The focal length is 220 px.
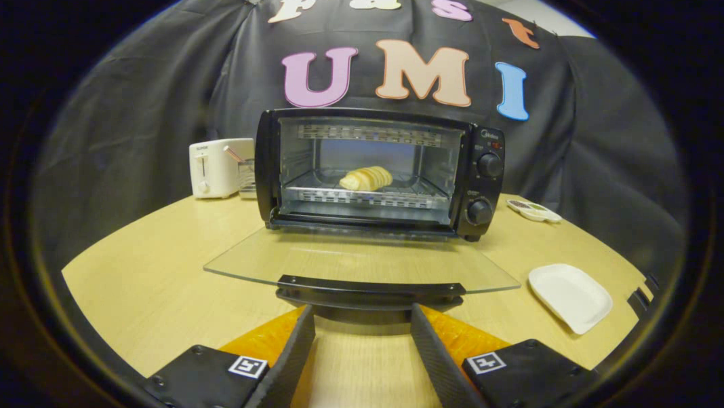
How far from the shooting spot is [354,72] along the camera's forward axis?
663 mm

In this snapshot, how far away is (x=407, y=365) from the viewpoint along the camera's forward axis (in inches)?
4.58

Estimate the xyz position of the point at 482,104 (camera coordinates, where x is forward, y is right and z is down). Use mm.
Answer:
(675, 449, -443)

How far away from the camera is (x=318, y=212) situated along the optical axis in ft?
1.050

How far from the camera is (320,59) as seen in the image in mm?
651

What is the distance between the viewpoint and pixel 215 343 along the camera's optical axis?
4.59 inches

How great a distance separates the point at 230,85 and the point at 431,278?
1047 mm

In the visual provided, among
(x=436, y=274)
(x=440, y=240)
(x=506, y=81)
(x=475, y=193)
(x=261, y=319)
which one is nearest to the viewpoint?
(x=261, y=319)

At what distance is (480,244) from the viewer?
1.082 feet

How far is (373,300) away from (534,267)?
27.4 cm

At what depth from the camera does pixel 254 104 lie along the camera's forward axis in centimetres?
72.6

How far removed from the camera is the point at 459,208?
29.4cm

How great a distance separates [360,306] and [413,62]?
2.800 feet

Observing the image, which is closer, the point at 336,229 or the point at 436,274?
the point at 436,274

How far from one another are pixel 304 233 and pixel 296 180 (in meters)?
0.101

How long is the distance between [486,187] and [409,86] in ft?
1.970

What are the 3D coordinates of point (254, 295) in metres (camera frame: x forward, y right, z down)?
(0.185, -0.108, 0.102)

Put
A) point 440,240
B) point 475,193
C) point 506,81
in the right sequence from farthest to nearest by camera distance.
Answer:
1. point 506,81
2. point 440,240
3. point 475,193

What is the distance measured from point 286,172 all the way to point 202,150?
317 mm

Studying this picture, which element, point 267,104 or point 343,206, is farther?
point 267,104

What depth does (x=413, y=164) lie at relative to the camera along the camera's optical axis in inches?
18.19

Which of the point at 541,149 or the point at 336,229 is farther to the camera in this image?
the point at 541,149

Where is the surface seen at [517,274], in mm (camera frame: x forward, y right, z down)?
(234, 213, 105)
